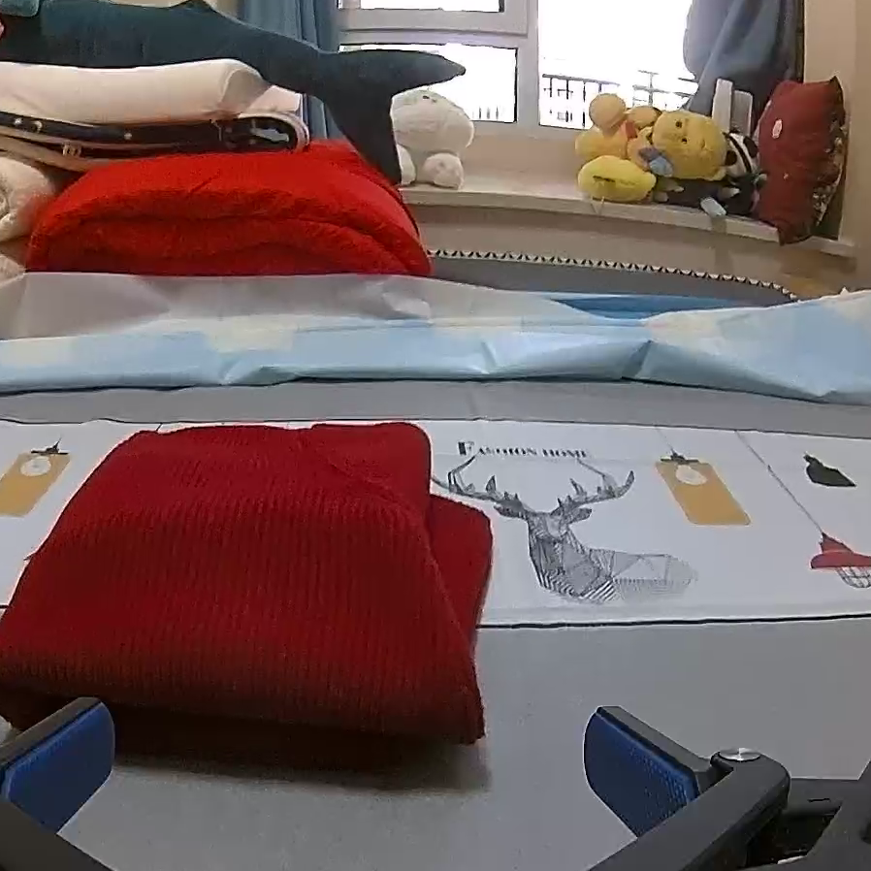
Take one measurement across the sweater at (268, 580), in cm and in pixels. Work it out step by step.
Actual span ~ 29.7 cm
Edge pixels: (23, 570), (488, 590)
Span in pixels = sqrt((488 - 23)**2 + (590 - 570)**2) = 465 px
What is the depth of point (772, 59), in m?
1.479
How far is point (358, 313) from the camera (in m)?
0.981
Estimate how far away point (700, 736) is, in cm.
37.0
